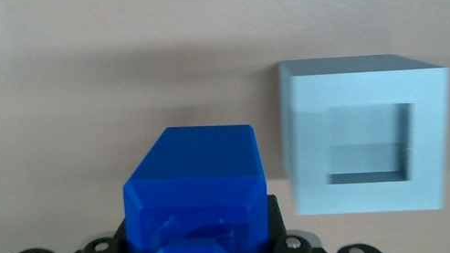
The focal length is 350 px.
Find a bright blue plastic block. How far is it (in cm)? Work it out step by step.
Location: (195, 198)
Endpoints: (126, 216), (266, 212)
Apparent span = √((266 − 126)² + (216 − 212)²) = 140 px
Actual span ≈ 4.6 cm
Distance = focal length × actual span ÷ apparent span = 350 × 4.6 ÷ 140 = 11.5 cm
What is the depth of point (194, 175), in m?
0.12
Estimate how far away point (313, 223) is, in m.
0.31
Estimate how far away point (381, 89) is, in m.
0.21
